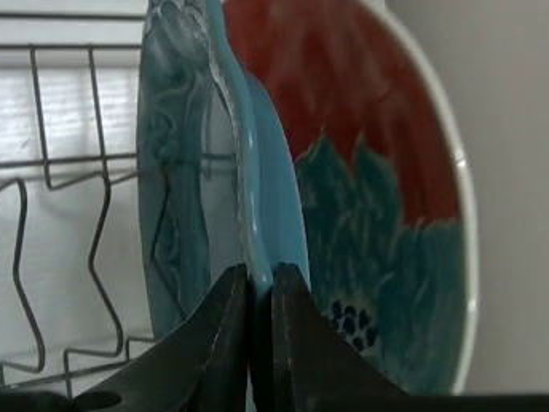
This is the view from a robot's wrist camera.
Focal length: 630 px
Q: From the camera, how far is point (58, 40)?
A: around 35.2 cm
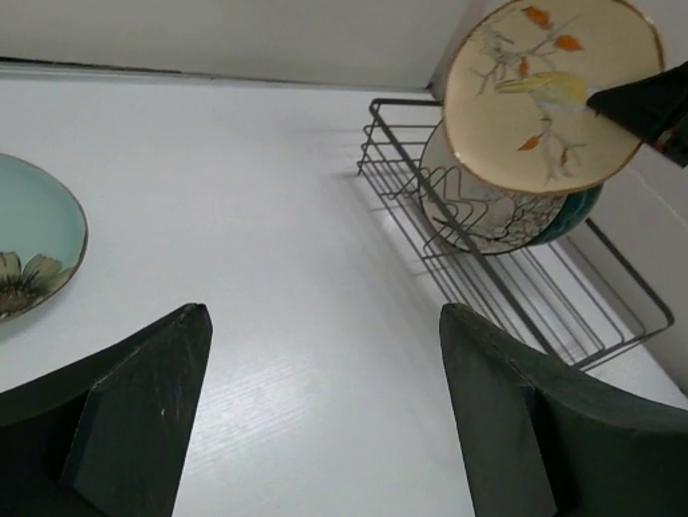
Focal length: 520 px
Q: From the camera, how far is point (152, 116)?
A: around 62.8 cm
